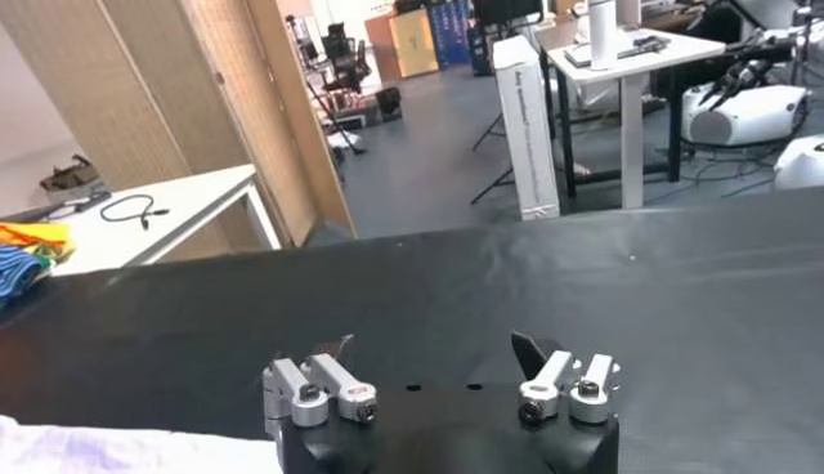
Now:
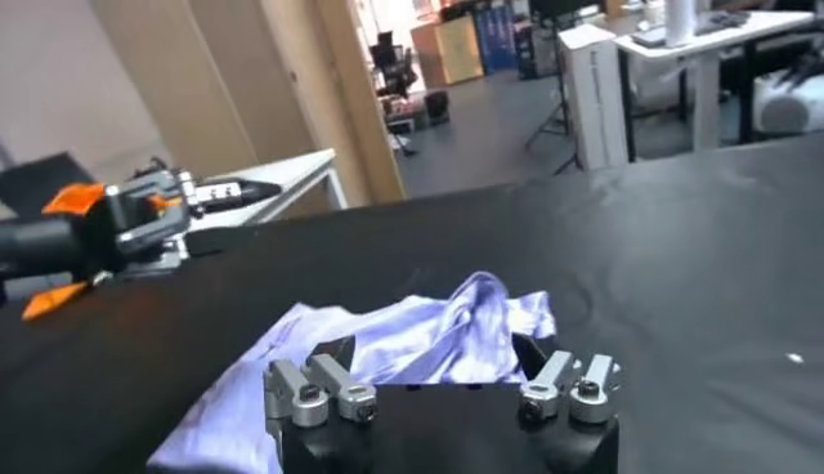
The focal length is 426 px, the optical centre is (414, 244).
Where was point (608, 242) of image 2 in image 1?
[474, 336]
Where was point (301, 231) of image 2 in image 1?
[178, 282]
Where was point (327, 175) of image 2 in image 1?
[246, 193]
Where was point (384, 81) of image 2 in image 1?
[334, 75]
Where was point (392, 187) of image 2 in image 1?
[332, 192]
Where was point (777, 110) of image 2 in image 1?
[704, 122]
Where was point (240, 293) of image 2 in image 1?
[83, 371]
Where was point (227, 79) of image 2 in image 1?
[147, 76]
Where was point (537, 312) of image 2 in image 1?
hidden
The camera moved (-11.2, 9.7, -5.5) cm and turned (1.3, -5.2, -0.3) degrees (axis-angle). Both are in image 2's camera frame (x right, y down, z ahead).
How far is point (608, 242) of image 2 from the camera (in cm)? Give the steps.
Same point in image 1: (474, 336)
Lens distortion: small
Without the rotation = (474, 336) rotated by (-1.3, 5.2, 0.3) degrees = (514, 348)
Shift in y = 348 - 242 = 106 px
Pixels from centre = 348 - 244 = 104 px
Depth = (focal length × move down - pixels from centre × move ahead) / shift = (426 × 9.7 - 104 × (-5.5)) / 106 = (4132.2 - (-572)) / 106 = 4704.2 / 106 = 44.4 cm
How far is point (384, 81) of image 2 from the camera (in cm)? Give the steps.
Same point in image 1: (334, 75)
Lens distortion: small
Without the rotation = (334, 75) rotated by (-1.3, 5.2, 0.3) degrees = (375, 88)
Shift in x = 375 - 384 = -9 px, too small to triangulate
Estimated depth ≈ 612.6 cm
